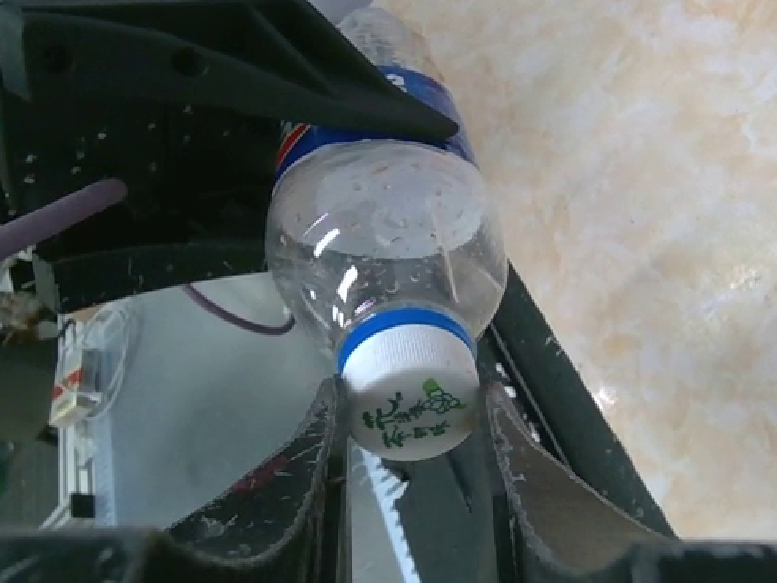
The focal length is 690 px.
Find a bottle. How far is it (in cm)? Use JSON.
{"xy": [387, 252], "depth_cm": 17.3}
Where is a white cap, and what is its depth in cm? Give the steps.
Location: (409, 370)
Opposite edges: (349, 402), (477, 381)
Span in pixels = sqrt((477 - 349)^2 + (402 - 381)^2) = 130 px
Real span: about 2.6 cm
Distance from the camera = focal length * real span / span in pixels = 690 * 2.6 / 130 = 13.8 cm
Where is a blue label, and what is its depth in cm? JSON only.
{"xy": [308, 138], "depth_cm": 21.3}
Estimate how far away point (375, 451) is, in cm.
10.0
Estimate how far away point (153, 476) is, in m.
0.676
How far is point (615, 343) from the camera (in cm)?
38.7
